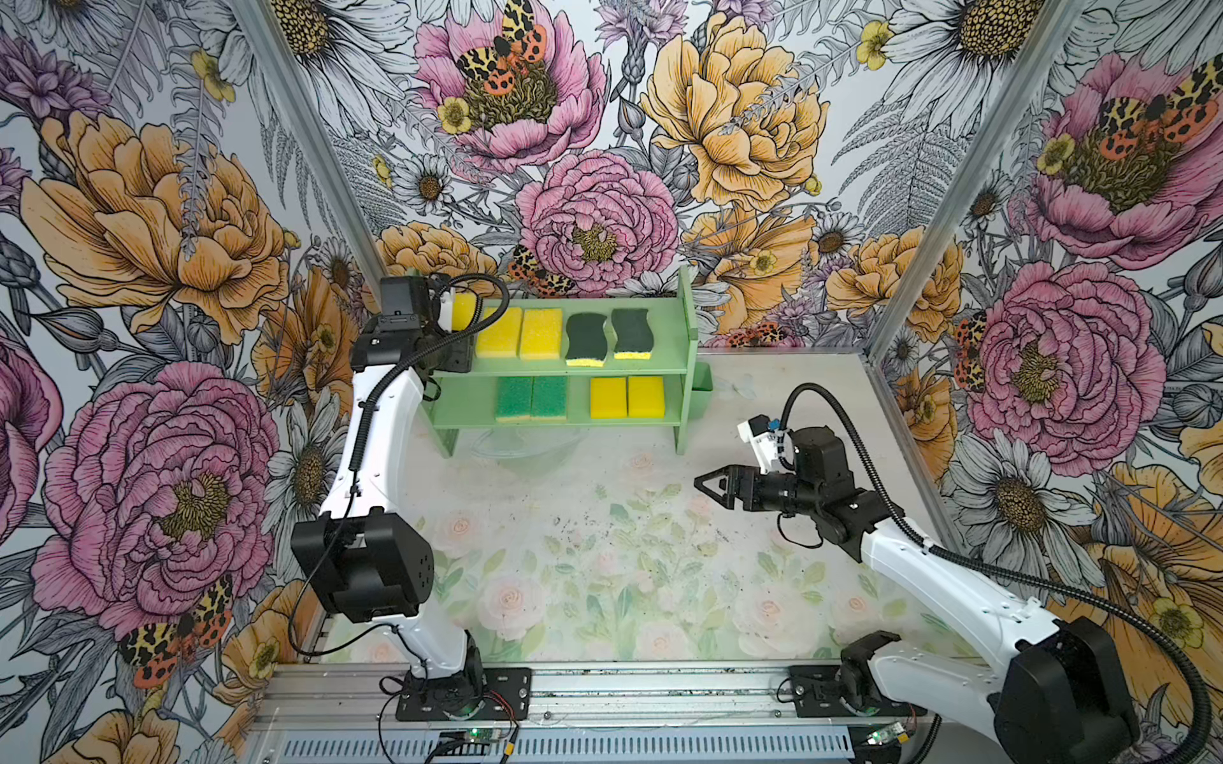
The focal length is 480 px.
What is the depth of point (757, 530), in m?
0.934
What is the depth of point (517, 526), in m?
0.947
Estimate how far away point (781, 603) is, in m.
0.846
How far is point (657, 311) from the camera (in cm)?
92.1
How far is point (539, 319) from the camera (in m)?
0.885
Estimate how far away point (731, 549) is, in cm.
91.0
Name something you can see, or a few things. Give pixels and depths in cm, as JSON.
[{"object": "yellow sponge on shelf", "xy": [646, 394], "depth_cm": 96.2}, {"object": "dark green scrub sponge", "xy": [634, 342], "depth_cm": 84.6}, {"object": "small yellow sponge", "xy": [607, 394], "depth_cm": 96.0}, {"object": "black corrugated right cable", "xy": [786, 423], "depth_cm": 73.7}, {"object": "green metal shelf unit", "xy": [544, 364], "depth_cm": 83.4}]
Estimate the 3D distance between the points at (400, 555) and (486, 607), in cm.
45.2
